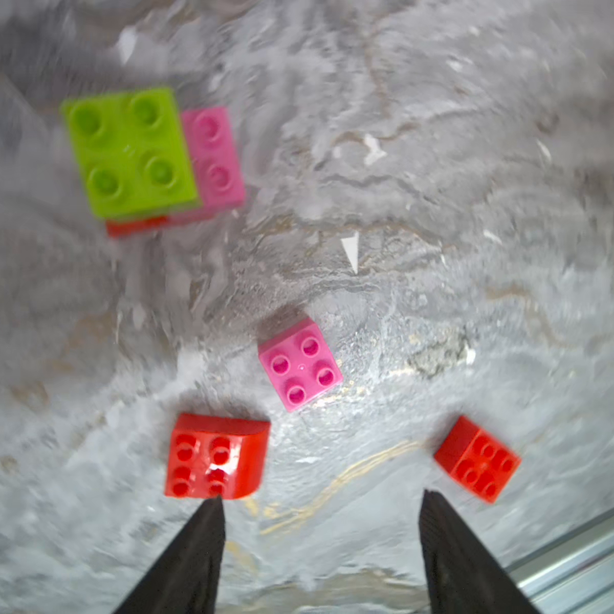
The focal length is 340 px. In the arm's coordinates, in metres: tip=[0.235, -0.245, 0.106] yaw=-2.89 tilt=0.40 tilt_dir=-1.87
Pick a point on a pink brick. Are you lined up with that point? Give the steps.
Pink brick: pixel (300, 364)
Where the gripper would land: (290, 407)
Error right in the picture ≈ 0.005 m
Error up in the picture ≈ 0.018 m
Picture right, in the arm's axes = (cos(yaw), sin(yaw)) = (cos(-2.89), sin(-2.89)) = (-0.969, -0.249)
Picture up, in the arm's axes = (-sin(yaw), cos(yaw)) = (0.249, -0.969)
Move = error right × picture right + error up × picture up = 0.005 × (-0.969, -0.249) + 0.018 × (0.249, -0.969) = (0.000, -0.019) m
Target = tip + move = (0.235, -0.245) + (0.000, -0.019) = (0.235, -0.264) m
Distance to move = √(0.000² + (-0.019)²) = 0.019 m
Lined up (within 0.02 m)? 0.019 < 0.02, so yes
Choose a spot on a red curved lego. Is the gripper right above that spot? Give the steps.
Red curved lego: pixel (215, 457)
Where the gripper would land: (290, 407)
Error right in the picture ≈ -0.035 m
Error up in the picture ≈ -0.020 m
Picture right, in the arm's axes = (cos(yaw), sin(yaw)) = (cos(-2.89), sin(-2.89)) = (-0.969, -0.249)
Picture up, in the arm's axes = (-sin(yaw), cos(yaw)) = (0.249, -0.969)
Move = error right × picture right + error up × picture up = -0.035 × (-0.969, -0.249) + (-0.020) × (0.249, -0.969) = (0.029, 0.028) m
Target = tip + move = (0.235, -0.245) + (0.029, 0.028) = (0.264, -0.217) m
Distance to move = √(0.029² + 0.028²) = 0.040 m
Lined up (within 0.02 m)? 0.040 ≥ 0.02, so no
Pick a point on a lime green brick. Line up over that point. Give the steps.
Lime green brick: pixel (130, 151)
Where the gripper would land: (290, 407)
Error right in the picture ≈ -0.052 m
Error up in the picture ≈ 0.095 m
Picture right, in the arm's axes = (cos(yaw), sin(yaw)) = (cos(-2.89), sin(-2.89)) = (-0.969, -0.249)
Picture up, in the arm's axes = (-sin(yaw), cos(yaw)) = (0.249, -0.969)
Move = error right × picture right + error up × picture up = -0.052 × (-0.969, -0.249) + 0.095 × (0.249, -0.969) = (0.074, -0.079) m
Target = tip + move = (0.235, -0.245) + (0.074, -0.079) = (0.309, -0.324) m
Distance to move = √(0.074² + (-0.079)²) = 0.108 m
Lined up before the move (within 0.02 m)? 0.108 ≥ 0.02, so no
